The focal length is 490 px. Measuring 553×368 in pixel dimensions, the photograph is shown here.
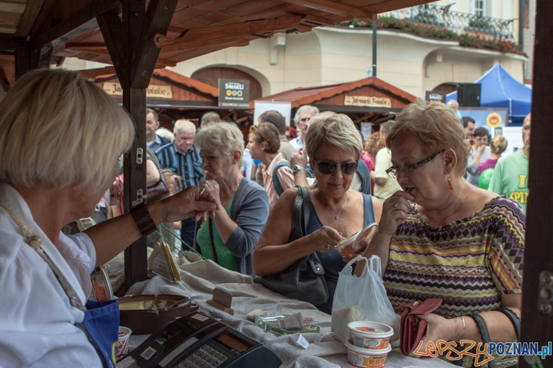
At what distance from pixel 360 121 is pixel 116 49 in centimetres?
1079

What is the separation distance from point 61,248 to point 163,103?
27.9 ft

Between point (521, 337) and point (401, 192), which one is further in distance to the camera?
point (401, 192)

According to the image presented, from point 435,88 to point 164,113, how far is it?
576 inches

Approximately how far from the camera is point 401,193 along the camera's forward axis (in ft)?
6.55

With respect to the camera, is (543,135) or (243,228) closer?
(543,135)

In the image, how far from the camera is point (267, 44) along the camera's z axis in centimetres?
1866

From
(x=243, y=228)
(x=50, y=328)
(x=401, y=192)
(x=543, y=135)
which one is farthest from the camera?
(x=243, y=228)

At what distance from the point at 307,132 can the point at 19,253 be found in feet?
5.64

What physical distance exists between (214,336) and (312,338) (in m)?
0.37

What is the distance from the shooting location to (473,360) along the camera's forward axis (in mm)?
1727

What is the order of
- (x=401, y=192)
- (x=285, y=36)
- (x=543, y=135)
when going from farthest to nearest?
1. (x=285, y=36)
2. (x=401, y=192)
3. (x=543, y=135)

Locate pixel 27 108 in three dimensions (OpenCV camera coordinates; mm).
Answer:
(-602, -184, 1185)

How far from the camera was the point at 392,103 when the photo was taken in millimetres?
12289

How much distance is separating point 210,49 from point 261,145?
136cm

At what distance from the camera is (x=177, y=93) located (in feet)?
32.1

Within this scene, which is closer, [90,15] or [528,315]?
[528,315]

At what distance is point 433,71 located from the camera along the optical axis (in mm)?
21328

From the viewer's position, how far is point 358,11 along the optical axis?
237cm

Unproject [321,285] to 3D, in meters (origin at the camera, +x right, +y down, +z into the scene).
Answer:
(0.21, 0.48, 2.33)

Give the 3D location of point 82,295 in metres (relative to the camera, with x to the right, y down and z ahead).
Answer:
(-0.48, 0.28, 1.21)

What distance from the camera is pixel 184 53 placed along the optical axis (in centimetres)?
363

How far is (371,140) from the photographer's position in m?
6.91
